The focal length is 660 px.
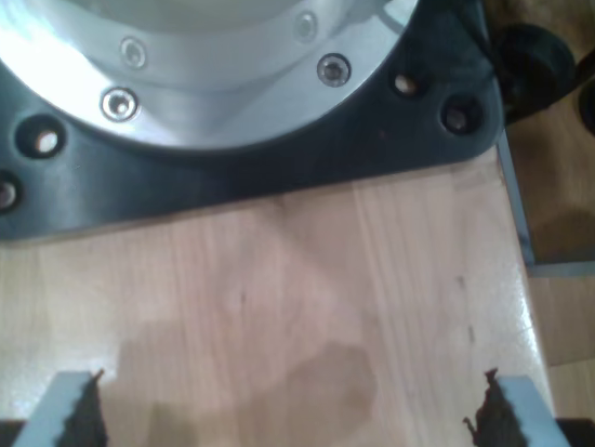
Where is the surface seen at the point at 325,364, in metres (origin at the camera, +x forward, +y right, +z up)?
(0.174, 0.007, -0.037)

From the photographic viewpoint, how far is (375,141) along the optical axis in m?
0.17

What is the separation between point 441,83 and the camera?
17.1 cm

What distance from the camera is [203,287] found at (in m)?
0.17

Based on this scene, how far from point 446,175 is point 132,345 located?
0.308 ft

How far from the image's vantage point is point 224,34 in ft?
0.34

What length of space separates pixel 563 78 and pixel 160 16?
11.5cm

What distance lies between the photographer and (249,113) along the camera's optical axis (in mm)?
151

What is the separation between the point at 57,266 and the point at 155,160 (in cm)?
4.0

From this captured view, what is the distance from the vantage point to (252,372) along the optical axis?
0.17 metres

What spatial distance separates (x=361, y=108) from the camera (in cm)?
16.5

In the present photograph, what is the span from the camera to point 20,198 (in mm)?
167

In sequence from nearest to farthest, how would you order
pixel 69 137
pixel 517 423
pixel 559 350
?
pixel 517 423, pixel 69 137, pixel 559 350

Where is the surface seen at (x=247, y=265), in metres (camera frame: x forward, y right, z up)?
(0.174, -0.013, -0.011)

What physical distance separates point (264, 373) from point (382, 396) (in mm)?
32

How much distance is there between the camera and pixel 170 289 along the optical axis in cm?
17.3

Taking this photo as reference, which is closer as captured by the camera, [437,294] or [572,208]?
[437,294]

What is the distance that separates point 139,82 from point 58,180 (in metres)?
0.05

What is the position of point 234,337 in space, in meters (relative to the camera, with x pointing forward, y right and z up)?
(0.173, -0.016, -0.030)

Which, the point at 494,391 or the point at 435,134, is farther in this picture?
the point at 435,134

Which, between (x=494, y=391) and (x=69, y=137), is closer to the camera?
(x=494, y=391)

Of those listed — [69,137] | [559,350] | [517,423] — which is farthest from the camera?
[559,350]

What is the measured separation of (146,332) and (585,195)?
78.9 centimetres
